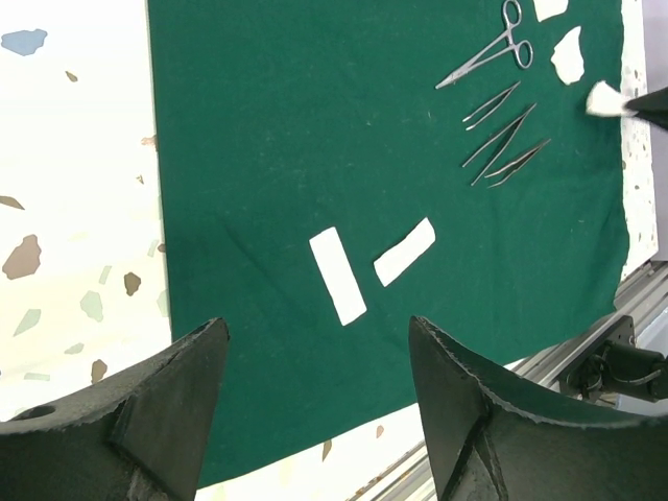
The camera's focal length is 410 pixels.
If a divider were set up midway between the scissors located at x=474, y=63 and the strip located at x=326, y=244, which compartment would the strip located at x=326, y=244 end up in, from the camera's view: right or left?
left
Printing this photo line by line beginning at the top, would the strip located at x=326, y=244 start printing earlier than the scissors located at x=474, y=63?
no
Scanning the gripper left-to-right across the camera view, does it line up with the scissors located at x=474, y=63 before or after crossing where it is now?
after
